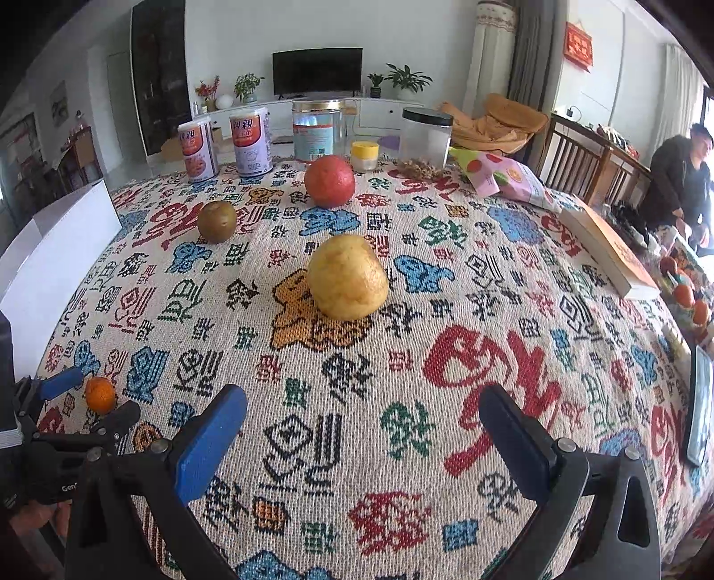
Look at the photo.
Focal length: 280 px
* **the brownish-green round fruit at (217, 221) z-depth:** 25 cm
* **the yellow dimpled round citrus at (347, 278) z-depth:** 18 cm
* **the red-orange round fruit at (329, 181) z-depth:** 29 cm
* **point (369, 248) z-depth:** 19 cm
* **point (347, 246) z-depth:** 18 cm
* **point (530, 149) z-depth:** 175 cm
